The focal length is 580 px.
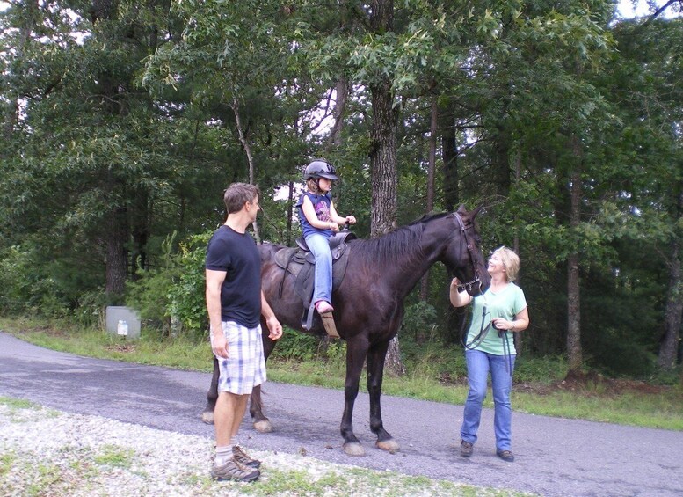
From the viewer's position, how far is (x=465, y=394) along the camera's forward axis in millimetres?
9227

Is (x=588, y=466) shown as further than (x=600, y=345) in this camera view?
No

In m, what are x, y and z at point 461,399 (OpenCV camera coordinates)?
(1.79, 2.27, 8.74)

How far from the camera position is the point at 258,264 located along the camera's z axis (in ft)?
14.6

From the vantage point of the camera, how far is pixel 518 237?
13.2m

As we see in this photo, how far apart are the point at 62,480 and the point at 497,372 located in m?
3.84

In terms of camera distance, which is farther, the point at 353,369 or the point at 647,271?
the point at 647,271

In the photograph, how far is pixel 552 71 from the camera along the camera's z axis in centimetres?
1093

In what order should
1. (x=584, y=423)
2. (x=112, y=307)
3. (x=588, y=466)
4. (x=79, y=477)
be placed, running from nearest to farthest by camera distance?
(x=79, y=477) < (x=588, y=466) < (x=584, y=423) < (x=112, y=307)

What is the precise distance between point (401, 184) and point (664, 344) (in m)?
9.30

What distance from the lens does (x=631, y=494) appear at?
15.4ft

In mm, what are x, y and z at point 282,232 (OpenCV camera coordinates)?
(-1528, -410, 15133)

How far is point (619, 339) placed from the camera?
16938mm

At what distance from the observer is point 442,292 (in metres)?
17.4

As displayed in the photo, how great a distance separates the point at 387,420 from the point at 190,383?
11.0 feet

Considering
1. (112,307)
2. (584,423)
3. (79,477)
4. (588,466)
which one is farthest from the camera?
(112,307)

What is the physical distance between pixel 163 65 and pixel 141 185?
452 centimetres

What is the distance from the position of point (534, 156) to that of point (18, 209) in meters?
13.3

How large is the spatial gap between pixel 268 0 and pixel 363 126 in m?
6.64

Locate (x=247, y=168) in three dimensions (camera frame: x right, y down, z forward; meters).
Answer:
(-2.70, -2.29, 16.72)

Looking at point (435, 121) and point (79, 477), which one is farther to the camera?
point (435, 121)

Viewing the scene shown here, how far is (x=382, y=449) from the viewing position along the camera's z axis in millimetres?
5531

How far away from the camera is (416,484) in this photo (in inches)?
171
